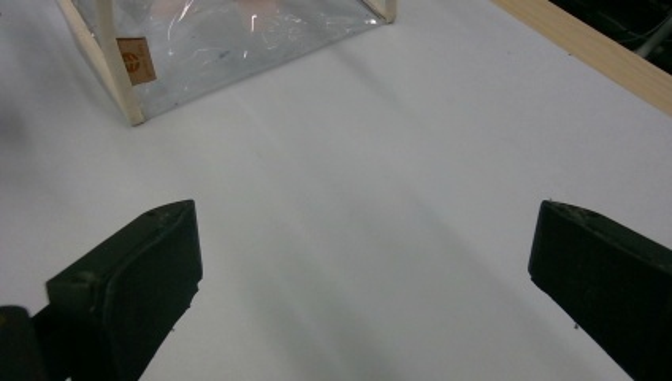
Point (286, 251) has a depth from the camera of 21.0 cm.
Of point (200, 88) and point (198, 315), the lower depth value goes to point (198, 315).
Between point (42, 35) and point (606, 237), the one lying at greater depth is point (42, 35).
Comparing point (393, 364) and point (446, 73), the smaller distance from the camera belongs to point (393, 364).
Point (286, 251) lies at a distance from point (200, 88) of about 15.4 cm.
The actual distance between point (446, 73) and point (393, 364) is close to 23.5 cm.
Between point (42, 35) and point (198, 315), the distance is 28.2 cm.
